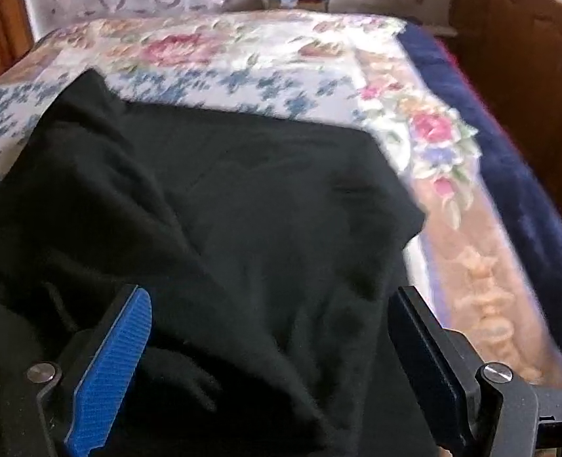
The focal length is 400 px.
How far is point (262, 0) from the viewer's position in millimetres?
1950

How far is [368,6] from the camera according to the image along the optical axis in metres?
1.937

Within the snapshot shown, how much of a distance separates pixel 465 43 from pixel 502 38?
1.175 ft

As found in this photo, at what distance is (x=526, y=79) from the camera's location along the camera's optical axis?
143.6 cm

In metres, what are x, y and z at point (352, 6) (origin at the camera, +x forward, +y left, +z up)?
(1.947, -0.383, 1.166)

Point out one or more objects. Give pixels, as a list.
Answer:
- black garment (246,213)

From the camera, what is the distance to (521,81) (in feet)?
4.879

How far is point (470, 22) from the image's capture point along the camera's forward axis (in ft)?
5.968

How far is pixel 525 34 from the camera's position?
138.8 cm

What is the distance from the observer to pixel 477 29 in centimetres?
177.6

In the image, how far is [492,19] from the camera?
162.0 cm

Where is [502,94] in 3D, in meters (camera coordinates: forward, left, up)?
(1.641, -1.027, 0.596)
